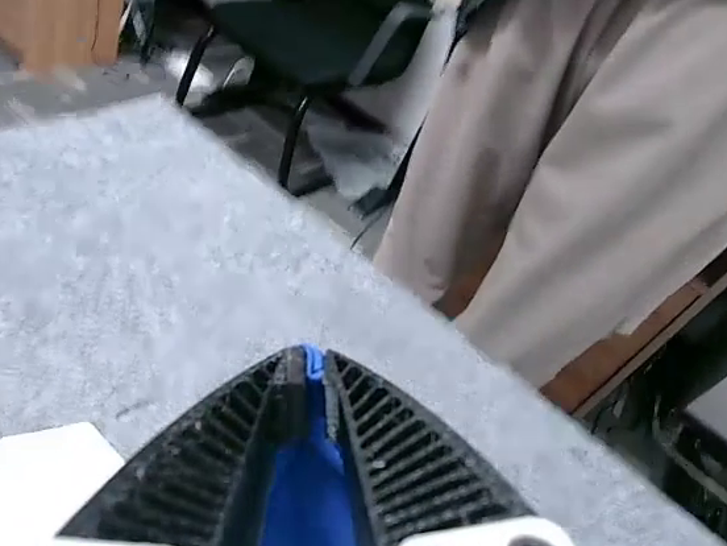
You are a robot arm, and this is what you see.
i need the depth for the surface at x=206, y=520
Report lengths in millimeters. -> 83 millimeters
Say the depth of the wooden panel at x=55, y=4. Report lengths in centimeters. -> 160.8 centimeters
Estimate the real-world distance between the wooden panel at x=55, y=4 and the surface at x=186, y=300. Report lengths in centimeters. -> 160.5 centimeters
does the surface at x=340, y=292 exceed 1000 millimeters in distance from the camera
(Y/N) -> N
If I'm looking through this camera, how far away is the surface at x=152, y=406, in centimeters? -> 32.7 centimeters
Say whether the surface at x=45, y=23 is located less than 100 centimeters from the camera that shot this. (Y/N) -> N
